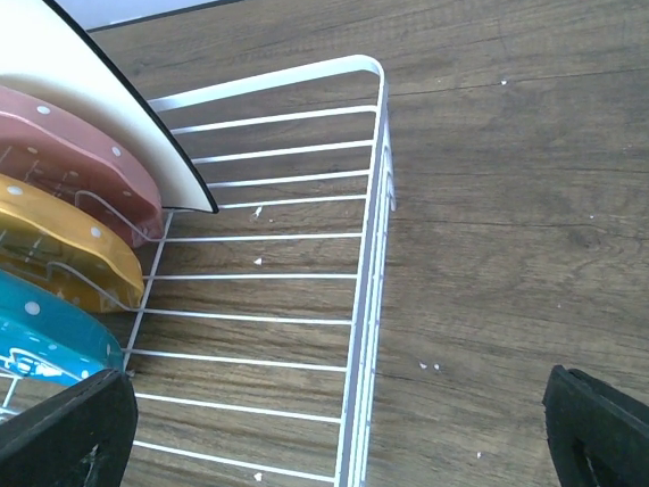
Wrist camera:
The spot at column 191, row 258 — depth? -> 15.0 in
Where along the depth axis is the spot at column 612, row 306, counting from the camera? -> 9.9 in
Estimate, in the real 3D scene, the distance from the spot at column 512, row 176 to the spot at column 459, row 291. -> 3.6 in
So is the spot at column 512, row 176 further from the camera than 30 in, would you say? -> No
